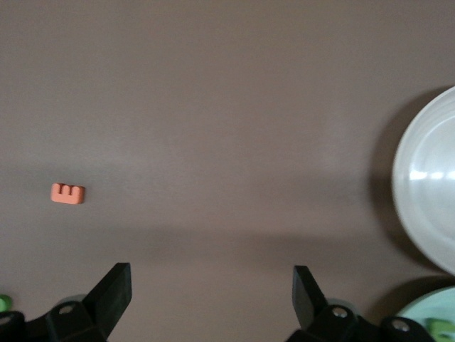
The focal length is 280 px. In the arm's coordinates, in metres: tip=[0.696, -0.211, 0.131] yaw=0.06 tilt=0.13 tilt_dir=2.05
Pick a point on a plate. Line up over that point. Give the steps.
Plate: at (424, 163)
Going straight down, the gripper lands at: (227, 235)
Gap right in the image ≈ 0.206 m
Gap up in the image ≈ 0.073 m
Image right, in the arm's axes = (cos(yaw), sin(yaw)) = (cos(0.06), sin(0.06)) = (0.998, 0.060)
Image up, in the arm's axes = (-sin(yaw), cos(yaw)) = (-0.060, 0.998)
Move = gap right * image right + gap up * image up = 0.206 * (0.998, 0.060) + 0.073 * (-0.060, 0.998) = (0.201, 0.085) m
Target = tip + move = (0.696, -0.211) + (0.201, 0.085) = (0.897, -0.126) m
Distance to move = sqrt(0.201^2 + 0.085^2) = 0.218 m
Lined up to begin with (within 0.02 m)? 0.218 >= 0.02, so no
